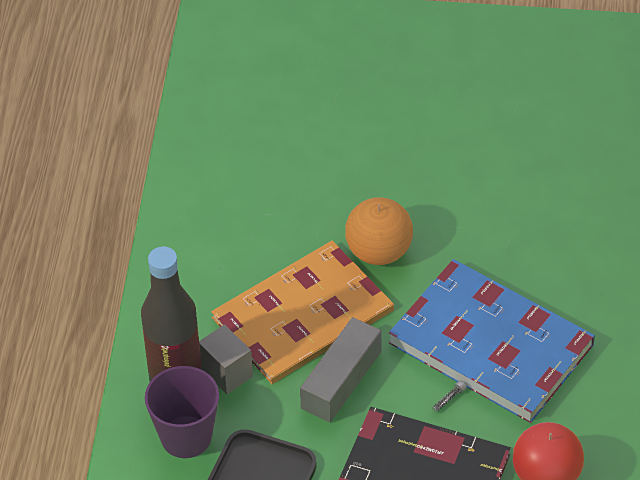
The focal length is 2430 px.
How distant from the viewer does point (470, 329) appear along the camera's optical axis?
2.757 m

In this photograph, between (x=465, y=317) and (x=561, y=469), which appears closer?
(x=561, y=469)

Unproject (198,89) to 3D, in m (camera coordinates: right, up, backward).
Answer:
(-0.152, 0.188, -3.027)

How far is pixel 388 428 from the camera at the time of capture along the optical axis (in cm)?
268.0

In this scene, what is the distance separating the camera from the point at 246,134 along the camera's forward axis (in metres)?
2.978

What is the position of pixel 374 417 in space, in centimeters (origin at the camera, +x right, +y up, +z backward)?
(6.0, -19.7, -269.0)

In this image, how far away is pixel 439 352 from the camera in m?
2.737

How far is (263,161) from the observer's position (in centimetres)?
294.9

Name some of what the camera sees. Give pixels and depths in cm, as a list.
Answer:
- cup (183, 409): 270.1 cm
- block (226, 359): 269.9 cm

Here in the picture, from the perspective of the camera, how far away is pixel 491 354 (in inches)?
107.63

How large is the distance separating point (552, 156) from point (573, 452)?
478mm

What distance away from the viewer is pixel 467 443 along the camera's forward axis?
266.5cm

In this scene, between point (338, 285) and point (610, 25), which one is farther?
point (610, 25)

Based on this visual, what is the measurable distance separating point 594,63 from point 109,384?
75.8 cm

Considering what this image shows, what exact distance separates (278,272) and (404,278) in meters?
0.147

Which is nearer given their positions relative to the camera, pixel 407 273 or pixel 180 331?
pixel 180 331

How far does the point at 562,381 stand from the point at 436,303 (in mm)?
171

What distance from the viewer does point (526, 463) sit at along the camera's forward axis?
2598 millimetres
